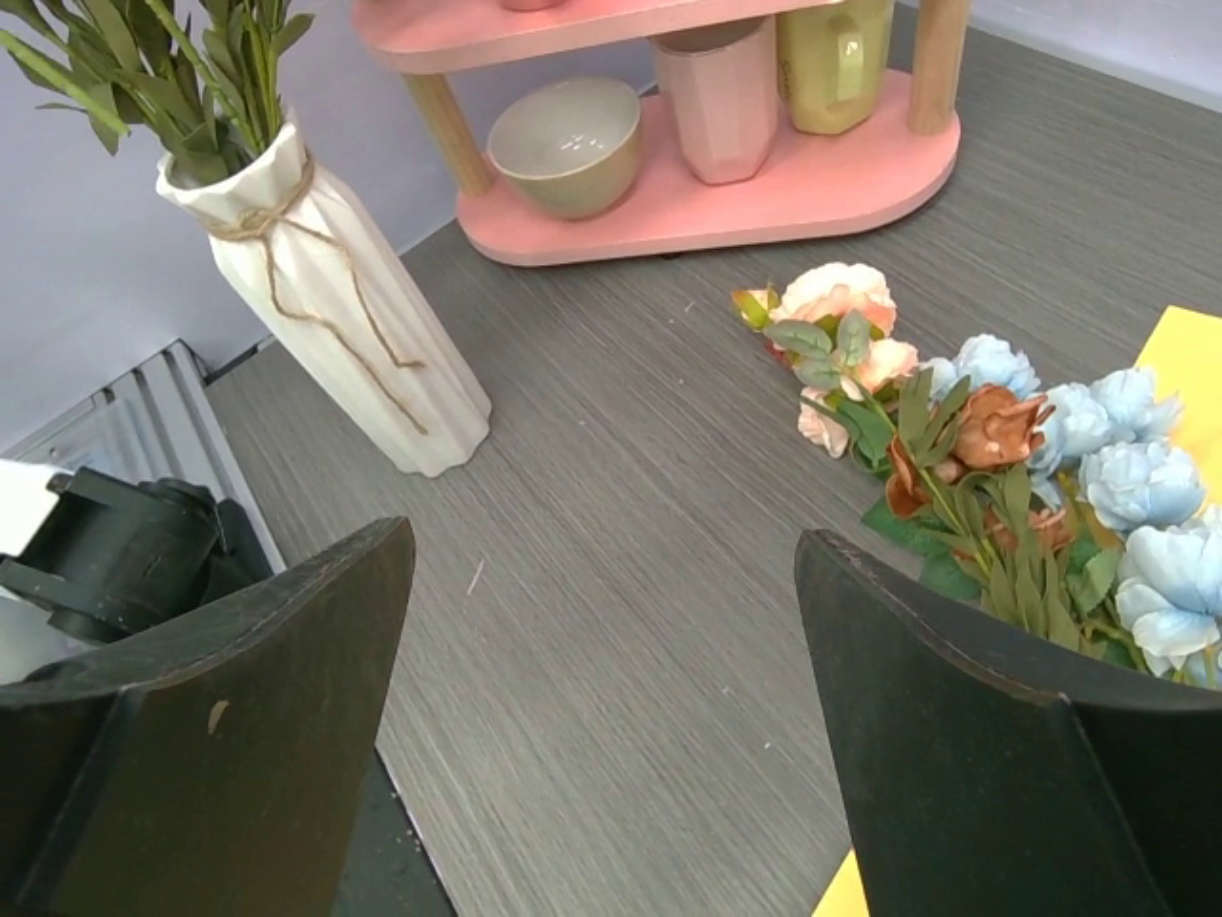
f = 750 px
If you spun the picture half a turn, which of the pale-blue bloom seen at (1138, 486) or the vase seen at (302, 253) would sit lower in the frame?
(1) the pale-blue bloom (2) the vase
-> 2
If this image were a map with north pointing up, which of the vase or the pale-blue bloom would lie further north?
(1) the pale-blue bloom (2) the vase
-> 2
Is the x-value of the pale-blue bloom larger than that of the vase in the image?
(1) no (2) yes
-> 2
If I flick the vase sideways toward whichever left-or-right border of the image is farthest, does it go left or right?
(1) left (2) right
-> 2
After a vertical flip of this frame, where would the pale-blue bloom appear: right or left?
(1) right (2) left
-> 1
